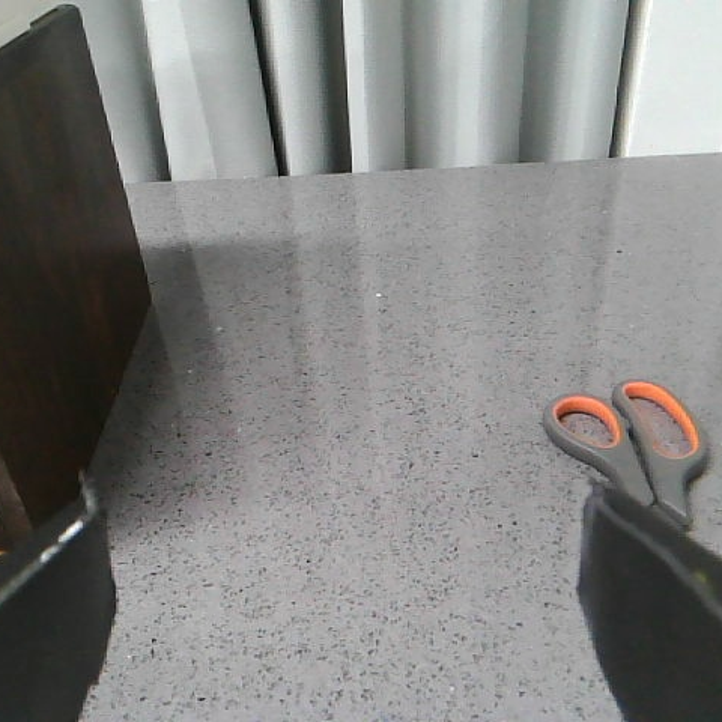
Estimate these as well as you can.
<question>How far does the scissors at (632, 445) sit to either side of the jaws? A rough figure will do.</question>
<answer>right: 0.15 m</answer>
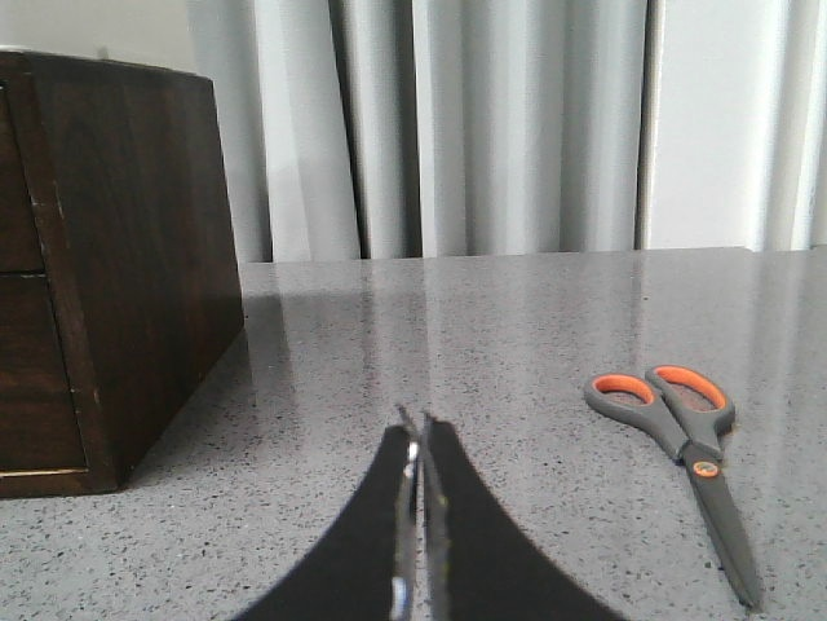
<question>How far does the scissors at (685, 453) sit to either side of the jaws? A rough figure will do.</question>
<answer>right: 0.13 m</answer>
